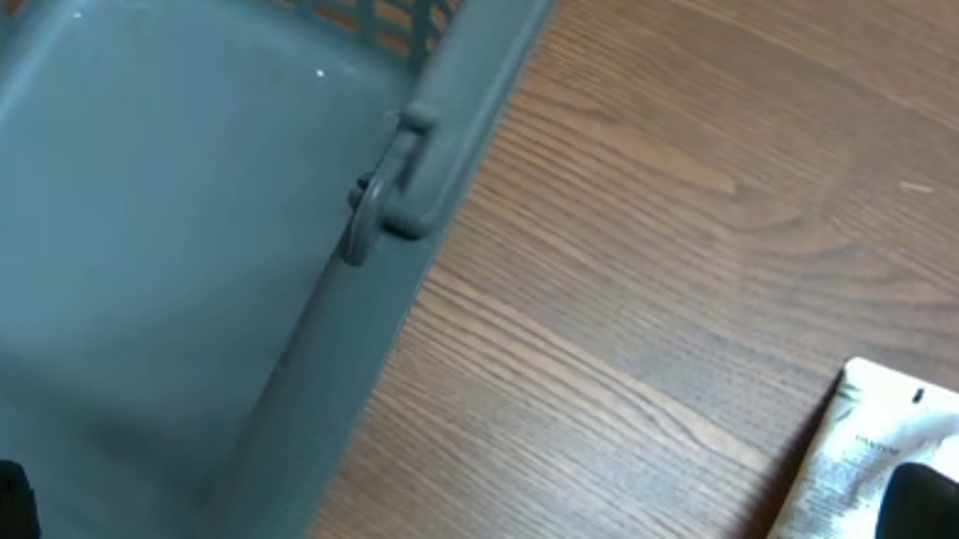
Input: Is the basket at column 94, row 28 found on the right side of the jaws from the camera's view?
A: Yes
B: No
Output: B: No
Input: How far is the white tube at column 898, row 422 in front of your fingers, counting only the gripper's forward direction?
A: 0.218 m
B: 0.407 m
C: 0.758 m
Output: A: 0.218 m
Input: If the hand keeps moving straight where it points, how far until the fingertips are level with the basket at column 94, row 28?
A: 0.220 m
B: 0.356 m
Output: B: 0.356 m
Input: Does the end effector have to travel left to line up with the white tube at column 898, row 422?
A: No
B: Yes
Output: A: No
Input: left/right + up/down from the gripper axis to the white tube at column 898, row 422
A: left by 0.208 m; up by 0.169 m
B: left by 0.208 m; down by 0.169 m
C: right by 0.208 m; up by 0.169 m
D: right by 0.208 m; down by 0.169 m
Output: D: right by 0.208 m; down by 0.169 m
